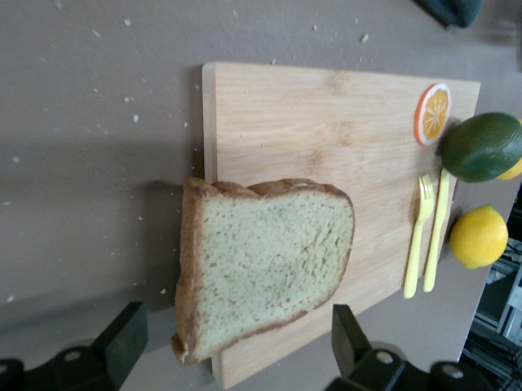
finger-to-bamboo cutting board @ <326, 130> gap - 5 inches.
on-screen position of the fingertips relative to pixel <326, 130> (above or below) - Below.
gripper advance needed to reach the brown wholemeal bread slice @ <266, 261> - 2 inches.
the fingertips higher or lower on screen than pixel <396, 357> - Higher.
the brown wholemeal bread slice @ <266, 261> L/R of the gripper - Right.
